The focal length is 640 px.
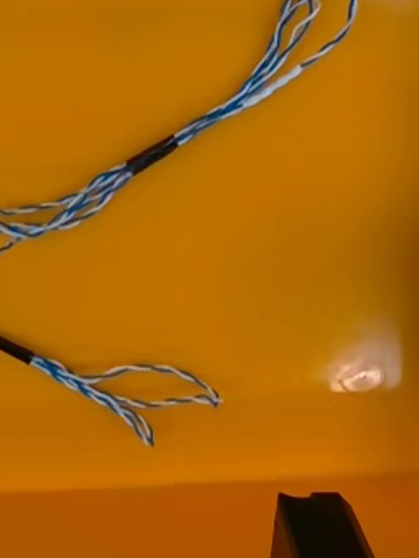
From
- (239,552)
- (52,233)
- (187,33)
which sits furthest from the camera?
(239,552)

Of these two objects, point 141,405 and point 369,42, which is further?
point 141,405

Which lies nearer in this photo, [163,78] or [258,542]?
[163,78]

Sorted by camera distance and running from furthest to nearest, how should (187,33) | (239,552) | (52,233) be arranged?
(239,552) > (52,233) > (187,33)

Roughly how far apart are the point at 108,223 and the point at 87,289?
0.029 metres

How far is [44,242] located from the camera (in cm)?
23.3

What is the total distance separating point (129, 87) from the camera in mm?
212

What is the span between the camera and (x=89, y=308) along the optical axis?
0.814 ft

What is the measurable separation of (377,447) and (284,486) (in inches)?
1.77

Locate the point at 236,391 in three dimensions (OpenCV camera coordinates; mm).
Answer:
(10, 46, 277)

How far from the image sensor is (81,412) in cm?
27.0

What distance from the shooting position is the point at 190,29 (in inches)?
8.11

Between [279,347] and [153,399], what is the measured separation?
0.056 meters

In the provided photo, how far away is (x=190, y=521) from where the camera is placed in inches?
11.17

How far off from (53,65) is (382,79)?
0.377 ft

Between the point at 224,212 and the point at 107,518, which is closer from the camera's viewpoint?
the point at 224,212

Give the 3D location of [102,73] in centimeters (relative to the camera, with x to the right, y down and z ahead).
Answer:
(-3.6, -7.0, 20.8)

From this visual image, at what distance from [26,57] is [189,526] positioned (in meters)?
0.202

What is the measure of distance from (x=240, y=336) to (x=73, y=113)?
112 millimetres

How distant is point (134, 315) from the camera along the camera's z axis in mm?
253

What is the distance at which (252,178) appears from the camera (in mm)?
234

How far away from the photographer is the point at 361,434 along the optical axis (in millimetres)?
297

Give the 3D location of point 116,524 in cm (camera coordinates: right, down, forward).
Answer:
(-4.0, 10.4, 28.0)
